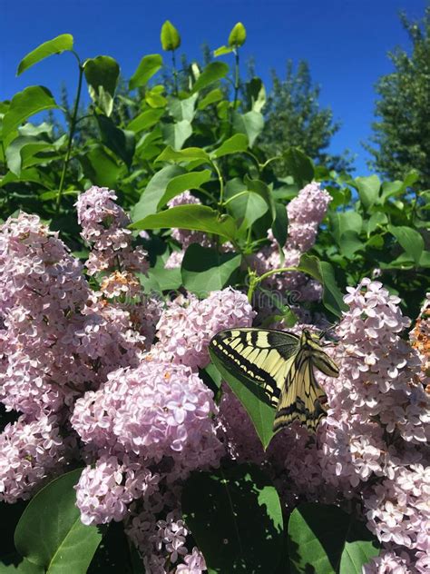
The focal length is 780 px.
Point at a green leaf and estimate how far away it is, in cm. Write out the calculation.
Pixel: (190, 221)
Edges: (132, 223), (234, 223)
Size in pixels = 234 - 132 = 102 px
Physical size ≈ 6.8 cm
Distance = focal length * physical size / size in pixels = 780 * 6.8 / 102 = 52.0 cm
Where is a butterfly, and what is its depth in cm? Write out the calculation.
Pixel: (279, 370)
Edges: (221, 331), (326, 402)
Size in pixels = sqrt((326 - 221)^2 + (402 - 331)^2) = 127 px
Physical size ≈ 6.8 cm
Distance = focal length * physical size / size in pixels = 780 * 6.8 / 127 = 41.8 cm
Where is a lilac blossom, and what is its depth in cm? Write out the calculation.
Pixel: (199, 325)
Edges: (151, 351), (246, 297)
Size in pixels = sqrt((246 - 151)^2 + (351 - 297)^2) = 109 px
Physical size ≈ 6.2 cm
Distance = focal length * physical size / size in pixels = 780 * 6.2 / 109 = 44.4 cm
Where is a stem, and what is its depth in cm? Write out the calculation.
Pixel: (70, 138)
Edges: (57, 214), (81, 64)
Size in pixels = sqrt((81 - 57)^2 + (214 - 64)^2) = 152 px
Physical size ≈ 12.2 cm
Distance = focal length * physical size / size in pixels = 780 * 12.2 / 152 = 62.6 cm
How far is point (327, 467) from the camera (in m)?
0.42
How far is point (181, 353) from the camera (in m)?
0.43
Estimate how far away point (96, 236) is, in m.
0.49
